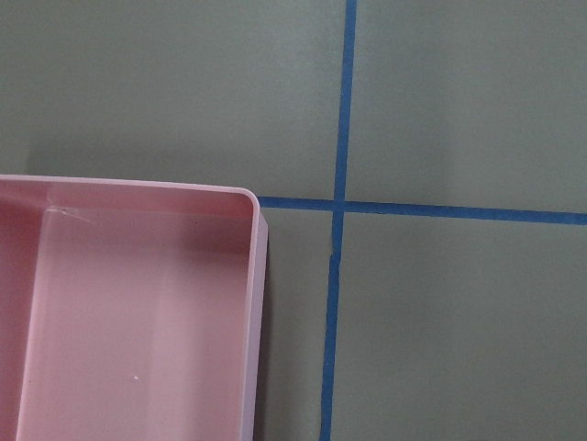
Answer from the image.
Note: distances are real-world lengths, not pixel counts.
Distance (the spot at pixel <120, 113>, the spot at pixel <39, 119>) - 8.6 cm
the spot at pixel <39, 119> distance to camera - 43.1 cm
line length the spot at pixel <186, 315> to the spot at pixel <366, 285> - 16.8 cm
